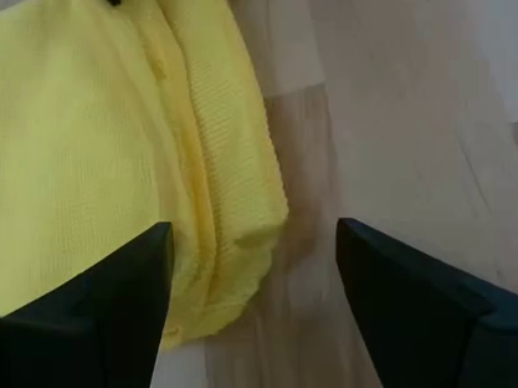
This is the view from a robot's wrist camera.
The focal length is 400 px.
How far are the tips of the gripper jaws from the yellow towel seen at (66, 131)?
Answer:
8.4 centimetres.
